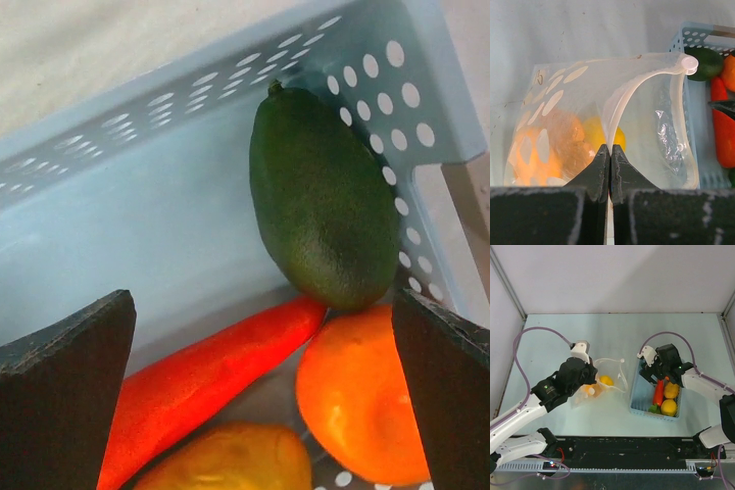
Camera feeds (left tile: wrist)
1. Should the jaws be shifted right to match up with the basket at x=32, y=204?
no
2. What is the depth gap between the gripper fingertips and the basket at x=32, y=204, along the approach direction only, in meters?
about 0.053 meters
